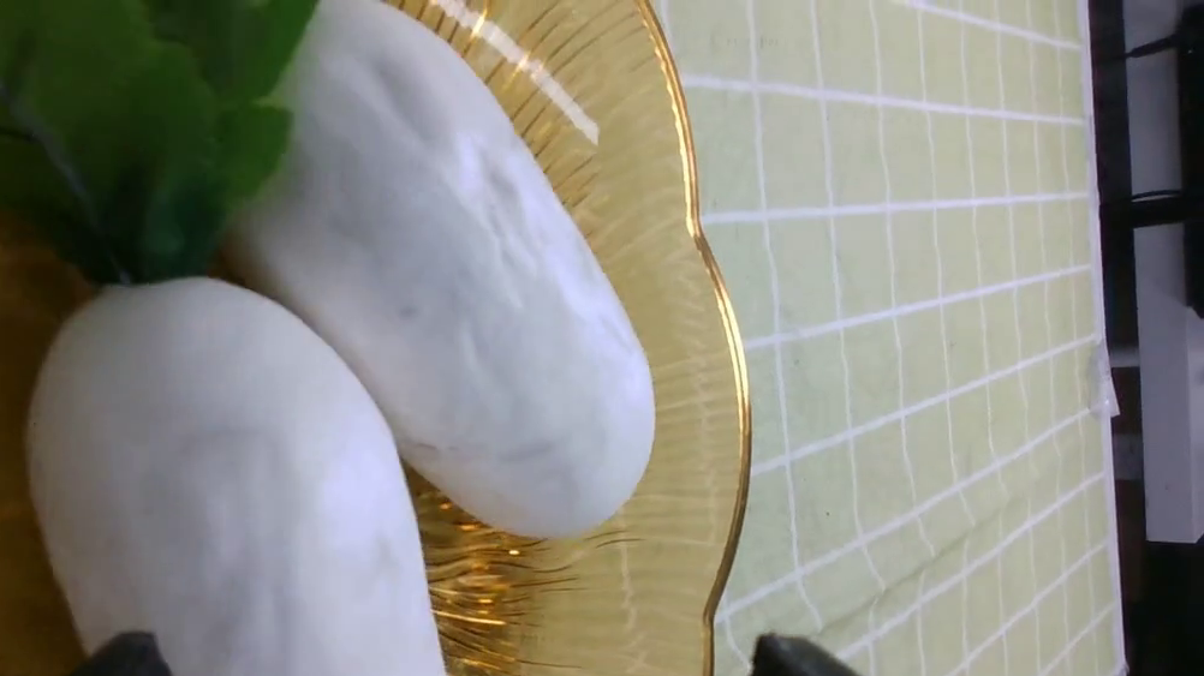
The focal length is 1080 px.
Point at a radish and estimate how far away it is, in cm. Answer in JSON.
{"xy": [221, 496], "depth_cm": 14.2}
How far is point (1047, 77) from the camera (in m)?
0.551
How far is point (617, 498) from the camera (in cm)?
22.4
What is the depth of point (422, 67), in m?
0.168
